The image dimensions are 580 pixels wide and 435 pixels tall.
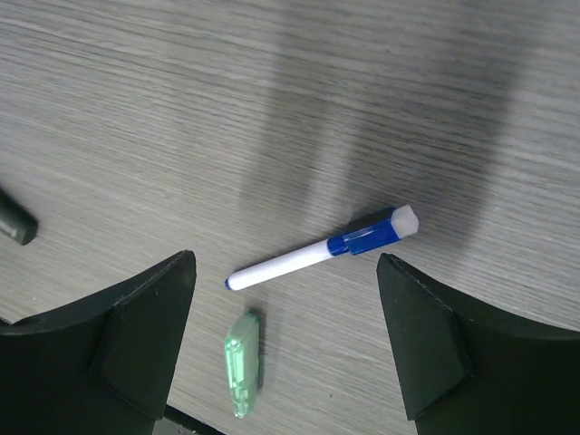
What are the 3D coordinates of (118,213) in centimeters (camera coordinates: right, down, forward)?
(-10.7, -0.2, 21.9)

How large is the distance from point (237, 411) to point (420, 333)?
181mm

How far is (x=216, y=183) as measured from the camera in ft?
0.60

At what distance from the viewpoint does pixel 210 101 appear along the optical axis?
0.535 ft

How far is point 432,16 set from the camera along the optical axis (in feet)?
0.39

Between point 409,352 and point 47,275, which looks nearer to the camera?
point 409,352

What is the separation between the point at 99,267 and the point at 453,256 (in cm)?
23.1

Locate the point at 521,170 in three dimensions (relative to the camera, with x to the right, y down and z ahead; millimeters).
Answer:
(86, -17, 131)

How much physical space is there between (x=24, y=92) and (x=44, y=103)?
0.59 inches

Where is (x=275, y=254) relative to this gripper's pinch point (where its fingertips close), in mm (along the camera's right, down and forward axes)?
(-5, 2, 41)

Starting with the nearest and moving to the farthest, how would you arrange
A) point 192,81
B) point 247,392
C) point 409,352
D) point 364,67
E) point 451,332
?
1. point 451,332
2. point 409,352
3. point 364,67
4. point 192,81
5. point 247,392

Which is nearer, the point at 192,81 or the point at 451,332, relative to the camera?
the point at 451,332

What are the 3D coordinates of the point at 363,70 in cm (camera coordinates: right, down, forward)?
(2.8, -5.6, 13.4)

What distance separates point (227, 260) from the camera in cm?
20.5

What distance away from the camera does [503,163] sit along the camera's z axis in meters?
0.13

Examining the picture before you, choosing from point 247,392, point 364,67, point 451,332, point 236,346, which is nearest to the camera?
point 451,332

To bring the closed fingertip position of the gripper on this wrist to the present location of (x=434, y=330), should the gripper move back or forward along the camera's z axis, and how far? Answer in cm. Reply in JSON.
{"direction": "back", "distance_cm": 5.9}

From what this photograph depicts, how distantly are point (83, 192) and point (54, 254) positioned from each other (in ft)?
0.25

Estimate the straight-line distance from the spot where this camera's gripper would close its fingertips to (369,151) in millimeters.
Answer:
57

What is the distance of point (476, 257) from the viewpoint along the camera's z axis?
152 mm

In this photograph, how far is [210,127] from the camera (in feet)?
0.55

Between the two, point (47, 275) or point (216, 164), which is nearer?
point (216, 164)

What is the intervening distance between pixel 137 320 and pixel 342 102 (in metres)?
0.11

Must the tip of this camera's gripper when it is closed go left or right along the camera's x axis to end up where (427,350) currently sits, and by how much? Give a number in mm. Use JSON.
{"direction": "right", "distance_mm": 39}

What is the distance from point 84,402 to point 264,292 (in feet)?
0.45

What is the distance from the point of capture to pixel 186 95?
16.6cm

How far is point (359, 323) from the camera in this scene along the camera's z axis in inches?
7.53
